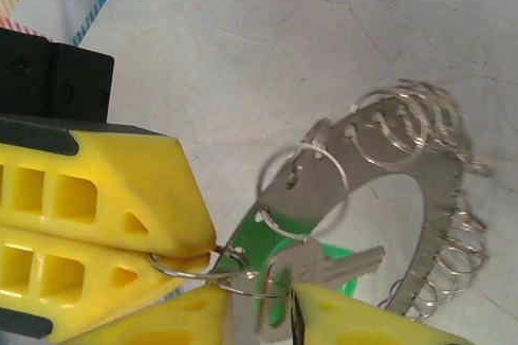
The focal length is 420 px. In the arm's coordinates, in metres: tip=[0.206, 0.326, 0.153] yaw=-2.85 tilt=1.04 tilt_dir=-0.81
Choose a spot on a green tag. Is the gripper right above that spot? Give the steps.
Green tag: pixel (258, 239)
Going straight down, the gripper lands at: (445, 315)
Error right in the picture ~ -0.001 m
Error up in the picture ~ 0.015 m
Picture right, in the arm's axes = (cos(yaw), sin(yaw)) = (cos(-2.85), sin(-2.85)) = (-0.958, -0.287)
Picture up, in the arm's axes = (-sin(yaw), cos(yaw)) = (0.287, -0.958)
Move = error right * picture right + error up * picture up = -0.001 * (-0.958, -0.287) + 0.015 * (0.287, -0.958) = (0.005, -0.014) m
New position = tip + move = (0.206, 0.326) + (0.005, -0.014) = (0.211, 0.312) m
Distance to move = sqrt(0.005**2 + (-0.014)**2) = 0.015 m
Lined up (within 0.02 m)? 0.015 < 0.02, so yes
